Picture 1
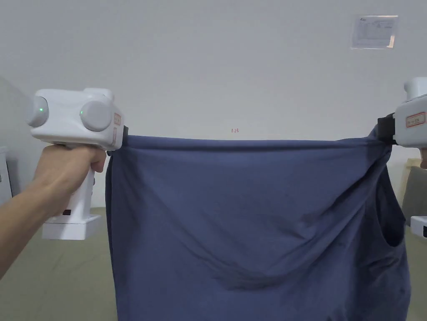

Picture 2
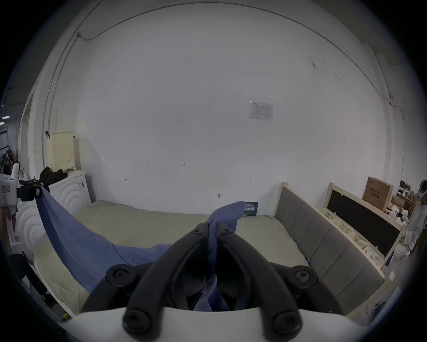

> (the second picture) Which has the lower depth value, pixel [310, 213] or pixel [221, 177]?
Pixel [310, 213].
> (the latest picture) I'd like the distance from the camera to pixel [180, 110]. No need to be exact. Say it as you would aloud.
Ninety-nine centimetres.
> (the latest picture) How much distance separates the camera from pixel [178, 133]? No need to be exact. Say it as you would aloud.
One hundred three centimetres.
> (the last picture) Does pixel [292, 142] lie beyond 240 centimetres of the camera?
No.
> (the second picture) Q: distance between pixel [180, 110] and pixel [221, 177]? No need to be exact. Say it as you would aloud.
Sixty-nine centimetres.
